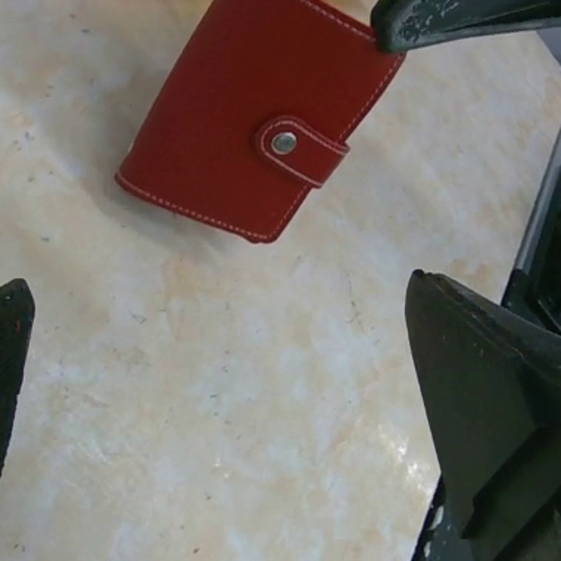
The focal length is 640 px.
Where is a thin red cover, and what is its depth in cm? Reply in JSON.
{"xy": [280, 71], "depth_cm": 23.4}
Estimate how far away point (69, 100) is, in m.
0.282
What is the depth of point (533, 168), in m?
0.540
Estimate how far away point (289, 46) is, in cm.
22.9
